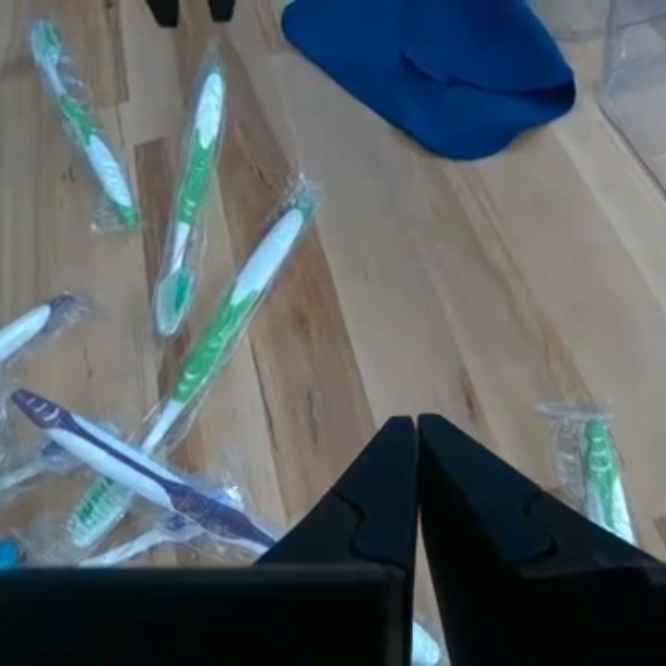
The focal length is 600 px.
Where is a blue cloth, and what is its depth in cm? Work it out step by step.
Position in the image: (452, 63)
Edge pixels: (333, 79), (572, 79)
Span in the image = 572 - 333 = 239 px
Actual span ≈ 13.3 cm
Depth = focal length × actual span / span in the image = 600 × 13.3 / 239 = 33.4 cm
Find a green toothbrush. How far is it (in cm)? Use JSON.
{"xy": [204, 132], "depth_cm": 33.3}
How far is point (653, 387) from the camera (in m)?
0.24
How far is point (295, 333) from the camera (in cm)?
26.7
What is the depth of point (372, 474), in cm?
7.8
